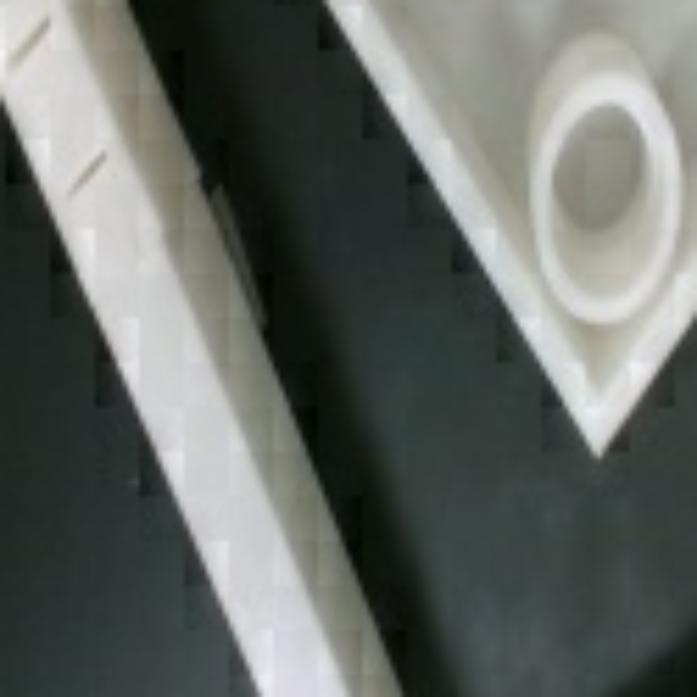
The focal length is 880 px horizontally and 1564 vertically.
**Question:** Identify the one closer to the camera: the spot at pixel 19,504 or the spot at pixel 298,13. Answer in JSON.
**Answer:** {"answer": "spot at pixel 298,13"}

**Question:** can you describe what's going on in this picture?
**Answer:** it's a blurry close-up of pale plastic-looking parts over a dark surface. a long off-white bar runs diagonally down the left side, and a pointed white corner with a hollow round tube comes in from the upper right. the bar casts a dark shadow beside it.

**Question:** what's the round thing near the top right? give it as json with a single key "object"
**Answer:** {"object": "hollow white cylinder"}

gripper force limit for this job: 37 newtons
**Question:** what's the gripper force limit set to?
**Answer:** 37 newtons

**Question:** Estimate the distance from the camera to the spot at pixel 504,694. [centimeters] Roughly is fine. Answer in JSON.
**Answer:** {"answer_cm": 25}

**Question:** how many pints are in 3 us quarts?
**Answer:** there are 6 us pints in 3 us quarts.

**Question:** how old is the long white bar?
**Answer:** can't tell from a photo

